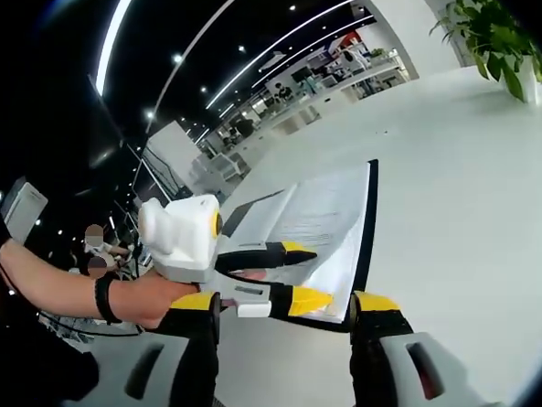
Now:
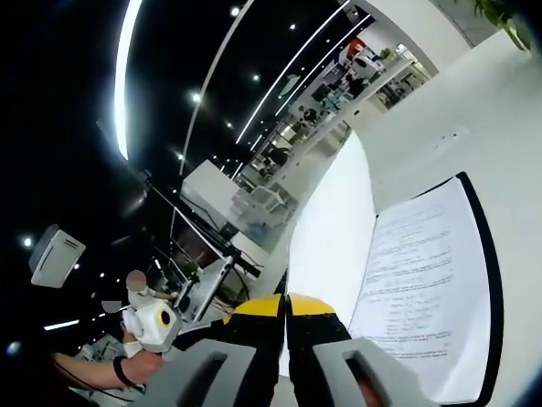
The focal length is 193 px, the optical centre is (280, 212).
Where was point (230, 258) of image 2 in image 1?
hidden
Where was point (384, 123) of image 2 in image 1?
[343, 113]
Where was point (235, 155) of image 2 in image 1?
[203, 120]
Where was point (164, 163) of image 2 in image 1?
[133, 119]
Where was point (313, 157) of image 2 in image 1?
[276, 133]
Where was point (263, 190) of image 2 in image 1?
[223, 158]
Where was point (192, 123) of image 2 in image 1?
[168, 82]
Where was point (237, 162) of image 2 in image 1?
[203, 127]
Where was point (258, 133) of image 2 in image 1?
[230, 102]
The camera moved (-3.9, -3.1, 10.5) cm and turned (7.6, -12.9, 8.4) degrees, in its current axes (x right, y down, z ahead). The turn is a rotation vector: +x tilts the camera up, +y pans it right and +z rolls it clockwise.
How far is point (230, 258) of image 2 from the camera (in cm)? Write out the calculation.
In image 1: hidden, so can't triangulate
Depth by eye ≈ 61.5 cm
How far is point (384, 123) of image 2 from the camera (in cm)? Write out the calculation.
In image 1: (343, 113)
Lens distortion: too large to triangulate
Depth by eye ≈ 70.0 cm
